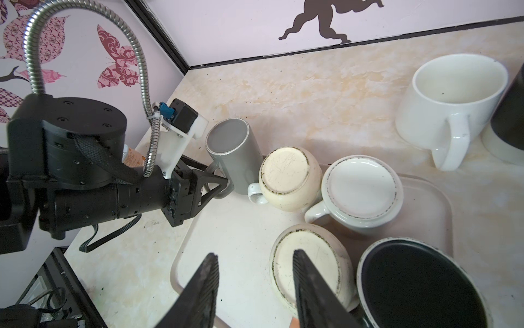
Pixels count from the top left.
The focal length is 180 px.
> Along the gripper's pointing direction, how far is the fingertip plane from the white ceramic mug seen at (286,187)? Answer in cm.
12.8
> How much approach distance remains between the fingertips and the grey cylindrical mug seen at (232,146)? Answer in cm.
19.4
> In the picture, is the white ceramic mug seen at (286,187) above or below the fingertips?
above
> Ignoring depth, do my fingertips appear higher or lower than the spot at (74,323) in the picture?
higher
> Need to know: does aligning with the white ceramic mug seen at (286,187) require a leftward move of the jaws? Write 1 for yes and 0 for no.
0
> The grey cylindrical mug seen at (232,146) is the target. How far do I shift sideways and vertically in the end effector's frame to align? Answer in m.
left 0.031 / down 0.026
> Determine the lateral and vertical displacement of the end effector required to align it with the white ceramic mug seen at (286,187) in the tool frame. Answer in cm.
right 4.3 / down 5.0
